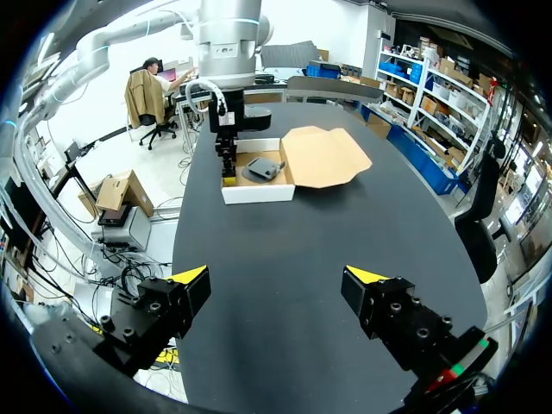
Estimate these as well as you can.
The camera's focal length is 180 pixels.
Hey, which is nearer the camera, the surface at x=416, y=245 or the surface at x=163, y=84? Reply in plain English. That's the surface at x=416, y=245.
Hey, which is nearer the camera, the surface at x=332, y=274 or the surface at x=350, y=191? Reply in plain English. That's the surface at x=332, y=274.
Hey, which is nearer the camera, the surface at x=180, y=237 or the surface at x=265, y=280? Reply in plain English. That's the surface at x=265, y=280.
